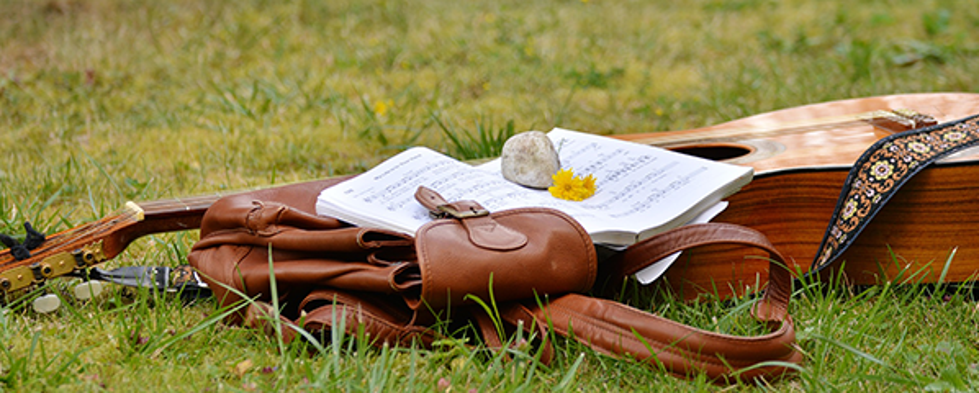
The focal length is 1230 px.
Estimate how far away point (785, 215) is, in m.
1.12
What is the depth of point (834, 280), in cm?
112.7
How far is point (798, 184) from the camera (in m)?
1.12
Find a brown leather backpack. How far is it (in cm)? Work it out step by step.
Pixel: (464, 277)
Endpoints: (193, 248), (793, 326)
Apparent span = sqrt((793 - 193)^2 + (326 - 248)^2) = 605 px
True span ≈ 46.7 cm
Depth = focal length * true span / apparent span = 1230 * 46.7 / 605 = 94.9 cm
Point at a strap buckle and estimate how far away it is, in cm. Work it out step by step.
Pixel: (459, 212)
Endpoints: (431, 213), (488, 212)
Apparent span = sqrt((488 - 431)^2 + (213 - 212)^2) = 57 px
True span ≈ 4.5 cm
Depth = focal length * true span / apparent span = 1230 * 4.5 / 57 = 97.1 cm
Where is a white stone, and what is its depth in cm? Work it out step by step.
Pixel: (529, 159)
Endpoints: (503, 146), (555, 172)
Apparent span = sqrt((555 - 503)^2 + (172 - 146)^2) = 58 px
True span ≈ 5.2 cm
Depth = focal length * true span / apparent span = 1230 * 5.2 / 58 = 110.3 cm
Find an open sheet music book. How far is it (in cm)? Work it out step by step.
Pixel: (604, 216)
Endpoints: (320, 197), (748, 180)
Apparent span = sqrt((748 - 320)^2 + (197 - 180)^2) = 428 px
True span ≈ 37.2 cm
Depth = focal length * true span / apparent span = 1230 * 37.2 / 428 = 106.9 cm
